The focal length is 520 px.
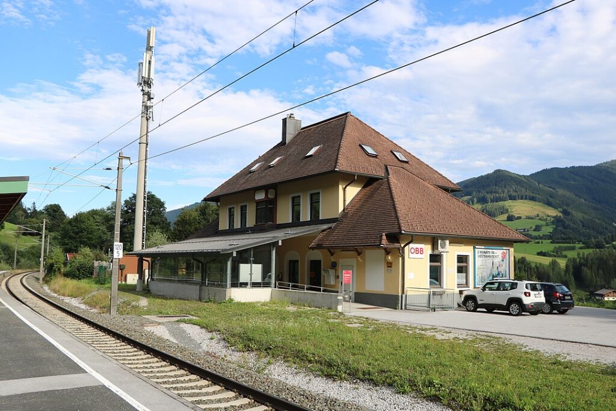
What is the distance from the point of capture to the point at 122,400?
8.16 m

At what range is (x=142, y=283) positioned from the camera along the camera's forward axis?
37.6 m

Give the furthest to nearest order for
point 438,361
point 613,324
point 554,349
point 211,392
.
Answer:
point 613,324
point 554,349
point 438,361
point 211,392

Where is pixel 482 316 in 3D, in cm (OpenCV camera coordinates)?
(704, 448, 2073)

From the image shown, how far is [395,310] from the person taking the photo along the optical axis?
22.9m

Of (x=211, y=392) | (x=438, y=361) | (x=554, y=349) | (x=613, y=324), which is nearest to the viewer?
(x=211, y=392)

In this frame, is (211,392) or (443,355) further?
(443,355)

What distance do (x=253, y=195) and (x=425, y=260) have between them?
1465 centimetres

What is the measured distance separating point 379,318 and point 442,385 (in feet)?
35.1

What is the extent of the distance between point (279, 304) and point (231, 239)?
30.2 ft

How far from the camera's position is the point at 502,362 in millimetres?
10797

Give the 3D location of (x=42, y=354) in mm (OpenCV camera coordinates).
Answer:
(-6152, 3456, 11930)

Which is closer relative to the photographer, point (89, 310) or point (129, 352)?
point (129, 352)

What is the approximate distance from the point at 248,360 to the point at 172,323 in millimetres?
6825

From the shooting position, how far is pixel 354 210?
90.2ft

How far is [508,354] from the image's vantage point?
1175 centimetres

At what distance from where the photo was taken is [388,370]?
10133mm

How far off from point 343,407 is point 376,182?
21.6 m

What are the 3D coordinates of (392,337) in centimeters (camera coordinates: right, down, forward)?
(227, 354, 1385)

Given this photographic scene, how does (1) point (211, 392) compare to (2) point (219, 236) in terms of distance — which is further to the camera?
(2) point (219, 236)

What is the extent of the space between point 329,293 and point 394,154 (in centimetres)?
1306

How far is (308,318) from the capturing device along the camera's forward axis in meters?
18.4

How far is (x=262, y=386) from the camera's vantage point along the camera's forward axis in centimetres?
940
